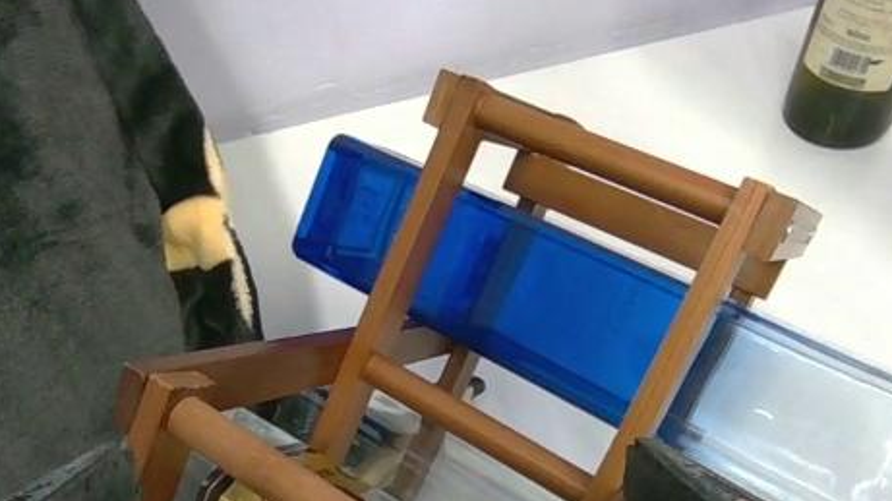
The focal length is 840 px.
Q1. To group a napkin with the rack seen at (732, 229), which side of the photo, left or right, should it be placed on?
A1. right

Q2. If the gripper closed right now aiming at the blue-labelled bottle seen at (856, 449), on which side of the blue-labelled bottle seen at (856, 449), from the camera's view, would the gripper close, left or right?
A2. left

